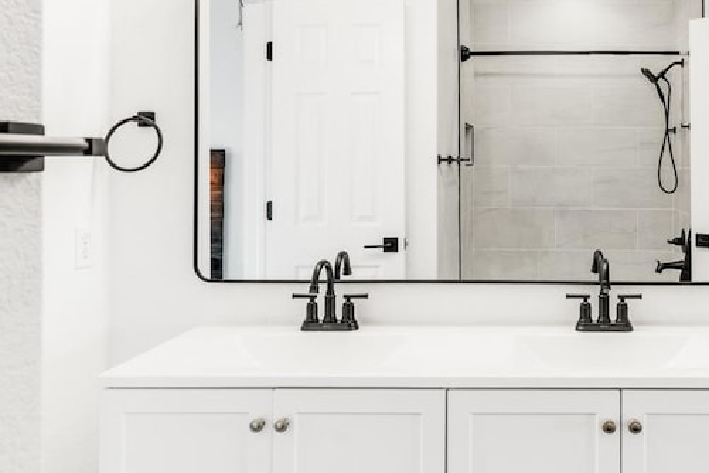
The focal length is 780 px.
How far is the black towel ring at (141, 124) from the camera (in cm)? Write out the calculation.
Opposite edges: (138, 111), (137, 173)
True span ≈ 17.6 cm
Span in pixels = √((138 − 137)² + (173 − 111)²) = 62 px
Depth = focal length × true span ÷ span in pixels = 780 × 17.6 ÷ 62 = 221.4 cm
